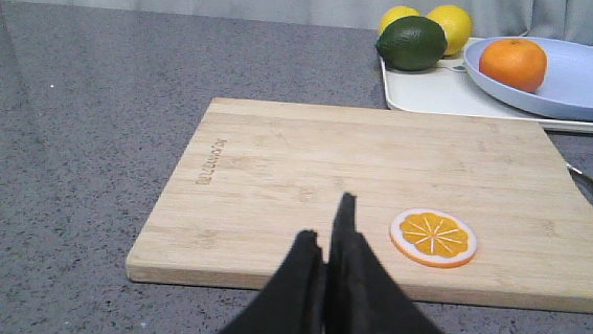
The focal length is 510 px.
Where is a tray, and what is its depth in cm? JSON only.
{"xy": [440, 90], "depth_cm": 60.7}
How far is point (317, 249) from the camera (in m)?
0.115
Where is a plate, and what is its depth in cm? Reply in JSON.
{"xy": [591, 85], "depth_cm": 65.3}
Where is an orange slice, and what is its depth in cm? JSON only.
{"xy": [431, 237], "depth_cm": 34.4}
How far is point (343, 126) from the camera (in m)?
0.479
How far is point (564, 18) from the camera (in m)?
0.799
